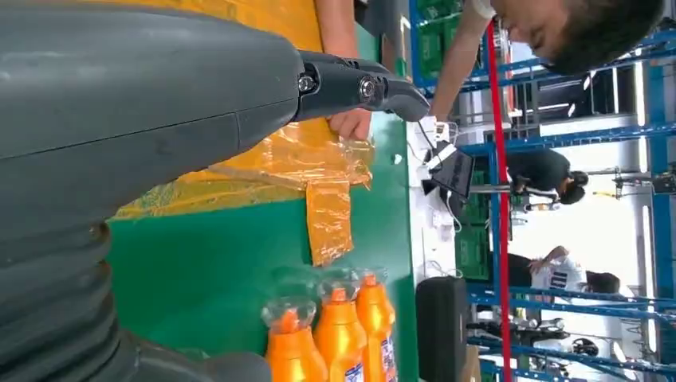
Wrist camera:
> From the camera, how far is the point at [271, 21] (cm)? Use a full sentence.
The distance from the camera to the point at [271, 21] is 43.7 cm.
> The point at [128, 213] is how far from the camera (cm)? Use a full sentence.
Relative to the camera, the point at [128, 213] sits at a depth of 26.2 cm.
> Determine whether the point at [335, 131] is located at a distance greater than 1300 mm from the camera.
no
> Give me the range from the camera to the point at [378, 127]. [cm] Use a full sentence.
In this image, the depth of the point at [378, 127] is roughly 70.1 cm.
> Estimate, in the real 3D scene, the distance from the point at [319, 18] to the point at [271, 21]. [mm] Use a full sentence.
In the real scene, the point at [319, 18] and the point at [271, 21] are separated by 105 mm, point to point.
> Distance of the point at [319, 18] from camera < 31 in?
yes
